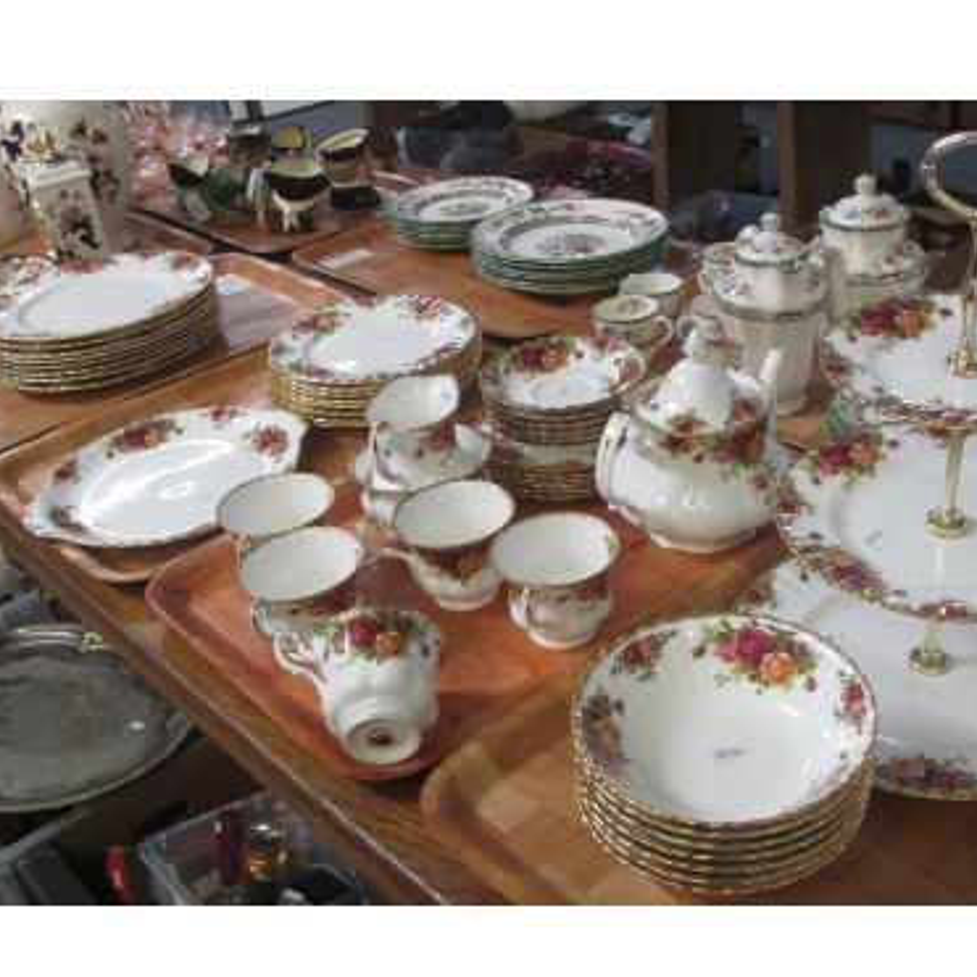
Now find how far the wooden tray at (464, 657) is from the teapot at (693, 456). about 0.21 m
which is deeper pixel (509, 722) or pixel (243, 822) pixel (243, 822)
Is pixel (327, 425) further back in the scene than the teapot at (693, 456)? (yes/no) yes
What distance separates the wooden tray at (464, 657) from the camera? about 1.34 m
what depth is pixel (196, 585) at about 1.43 m
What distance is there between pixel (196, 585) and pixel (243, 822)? about 0.35 m
